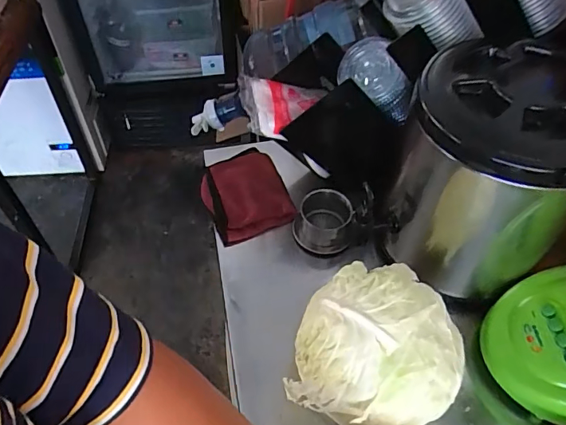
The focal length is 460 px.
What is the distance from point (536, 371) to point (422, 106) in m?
0.321

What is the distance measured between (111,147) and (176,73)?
15.19 inches

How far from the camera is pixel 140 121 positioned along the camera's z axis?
1726 millimetres

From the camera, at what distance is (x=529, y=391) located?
1.787 ft

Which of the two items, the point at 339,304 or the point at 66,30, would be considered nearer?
the point at 339,304

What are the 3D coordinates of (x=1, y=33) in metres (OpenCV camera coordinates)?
(-0.664, -0.421, 1.016)

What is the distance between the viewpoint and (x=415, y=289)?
528 mm

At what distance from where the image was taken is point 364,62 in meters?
0.657

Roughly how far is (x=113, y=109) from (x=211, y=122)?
83.6cm

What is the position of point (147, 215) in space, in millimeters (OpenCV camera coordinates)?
(-523, 12, 1728)

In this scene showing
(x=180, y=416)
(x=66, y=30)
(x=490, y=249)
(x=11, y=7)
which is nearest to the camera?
(x=180, y=416)

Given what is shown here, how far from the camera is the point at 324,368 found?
49.2cm

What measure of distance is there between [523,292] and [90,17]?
1619 millimetres

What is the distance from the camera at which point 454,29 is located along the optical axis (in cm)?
56.1

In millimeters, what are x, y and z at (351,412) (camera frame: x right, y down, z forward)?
(69, 203, 476)

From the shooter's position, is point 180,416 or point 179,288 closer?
point 180,416

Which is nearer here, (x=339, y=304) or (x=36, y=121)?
(x=339, y=304)

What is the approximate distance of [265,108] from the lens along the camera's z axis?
63.7 cm

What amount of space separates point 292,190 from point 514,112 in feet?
1.484

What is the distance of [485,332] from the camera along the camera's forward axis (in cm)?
61.1

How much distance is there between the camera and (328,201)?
0.707m

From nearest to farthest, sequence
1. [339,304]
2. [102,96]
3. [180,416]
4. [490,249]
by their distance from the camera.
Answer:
1. [180,416]
2. [339,304]
3. [490,249]
4. [102,96]

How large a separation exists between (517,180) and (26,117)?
1604 millimetres
